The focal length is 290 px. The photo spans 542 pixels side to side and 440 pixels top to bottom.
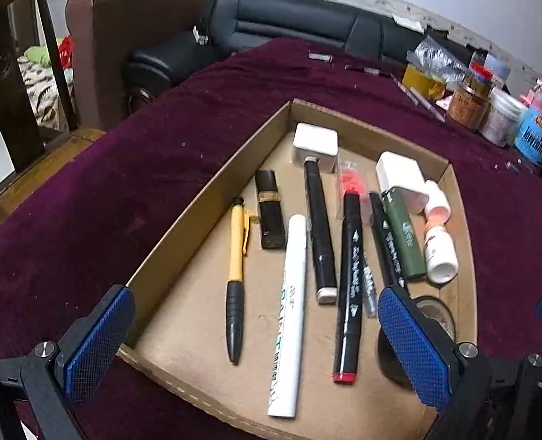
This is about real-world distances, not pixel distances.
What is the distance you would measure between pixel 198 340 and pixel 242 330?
0.027 m

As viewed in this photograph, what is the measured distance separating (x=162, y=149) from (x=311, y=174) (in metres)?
0.146

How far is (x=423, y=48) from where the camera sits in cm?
113.2

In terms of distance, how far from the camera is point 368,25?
1.180 metres

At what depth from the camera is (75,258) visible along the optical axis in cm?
16.9

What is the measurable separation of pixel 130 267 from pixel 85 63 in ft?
4.052

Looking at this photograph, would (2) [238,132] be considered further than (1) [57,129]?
No

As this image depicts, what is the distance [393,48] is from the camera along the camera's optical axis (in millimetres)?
1194

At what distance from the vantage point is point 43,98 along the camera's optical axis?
106.2 centimetres

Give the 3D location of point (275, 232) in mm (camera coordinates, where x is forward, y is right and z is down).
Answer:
(203, 3, 9)

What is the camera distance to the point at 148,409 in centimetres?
12.0

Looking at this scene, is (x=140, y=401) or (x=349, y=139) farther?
(x=349, y=139)

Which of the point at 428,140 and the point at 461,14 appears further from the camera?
the point at 461,14

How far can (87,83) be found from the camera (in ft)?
3.232

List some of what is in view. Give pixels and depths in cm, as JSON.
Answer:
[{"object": "yellow pen", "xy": [236, 264], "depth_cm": 18.8}, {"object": "maroon-covered desk", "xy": [88, 216], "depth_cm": 19.4}, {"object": "cardboard tray", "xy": [205, 193], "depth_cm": 19.3}, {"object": "white marker", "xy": [290, 311], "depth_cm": 16.5}, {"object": "red-capped black marker", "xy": [349, 283], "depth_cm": 17.7}]

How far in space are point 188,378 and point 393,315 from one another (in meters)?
0.113

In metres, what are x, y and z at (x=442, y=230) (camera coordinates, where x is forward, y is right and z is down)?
(0.222, 0.151, 0.010)

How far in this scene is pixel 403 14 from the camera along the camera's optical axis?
3.990 feet
